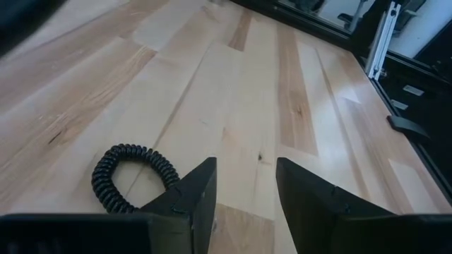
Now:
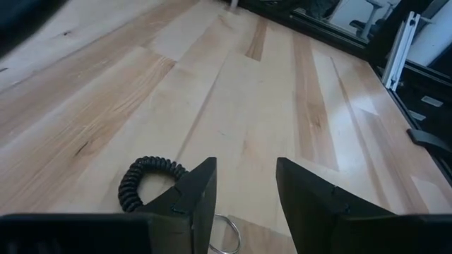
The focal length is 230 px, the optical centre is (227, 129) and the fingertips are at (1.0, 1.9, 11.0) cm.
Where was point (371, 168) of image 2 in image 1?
[350, 153]
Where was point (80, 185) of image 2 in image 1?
[52, 173]
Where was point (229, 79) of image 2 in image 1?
[211, 69]
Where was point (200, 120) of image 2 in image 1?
[180, 109]
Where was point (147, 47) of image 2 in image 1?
[127, 37]
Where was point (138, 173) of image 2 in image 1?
[112, 161]
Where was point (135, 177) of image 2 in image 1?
[109, 165]
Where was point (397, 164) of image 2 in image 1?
[376, 149]
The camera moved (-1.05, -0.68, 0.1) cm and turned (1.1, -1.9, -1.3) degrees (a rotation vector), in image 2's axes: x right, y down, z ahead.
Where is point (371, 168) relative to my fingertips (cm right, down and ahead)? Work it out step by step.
In image 1: (350, 153)
Lens distortion: small
Corrected for the turn = (350, 153) rotated by (-1.1, 1.9, 1.3) degrees = (360, 161)
Shift in x = 360 − 371 = -11 px
Pixels from centre = 360 − 227 = 133 px
Depth = (focal length × move right − pixels from centre × move ahead) ÷ shift = (230 × (-1.05) − 133 × 0.1) ÷ (-11) = (-241.5 − 13.3) ÷ (-11) = -254.8 ÷ (-11) = 23.2 cm
Right of the camera ≈ 14.7 cm
Down from the camera ≈ 4.1 cm
From the fingertips = (right, down, depth) − fingertips = (14.7, 4.1, 23.2) − (1.0, 1.9, 11.0) = (13.7, 2.2, 12.2) cm
Between the fingers? no
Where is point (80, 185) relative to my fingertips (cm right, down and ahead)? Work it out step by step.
In image 1: (52, 173)
Lens distortion: small
Corrected for the turn = (52, 173) rotated by (-1.1, 1.9, 1.3) degrees = (62, 173)
Shift in x = 62 − 80 = -18 px
Pixels from centre = 62 − 227 = -165 px
Depth = (focal length × move right − pixels from centre × move ahead) ÷ shift = (230 × (-1.05) − (-165) × 0.1) ÷ (-18) = (-241.5 − (-16.5)) ÷ (-18) = -225 ÷ (-18) = 12.5 cm
Right of the camera = (x − centre x) × depth ÷ focal length = (80 − 227) × 12.5 ÷ 230 = -8.0 cm
Down from the camera = (y − centre y) × depth ÷ focal length = (185 − 129) × 12.5 ÷ 230 = 3.0 cm
From the fingertips = (right, down, depth) − fingertips = (-8.0, 3.0, 12.5) − (1.0, 1.9, 11.0) = (-9.0, 1.1, 1.5) cm
Between the fingers? no
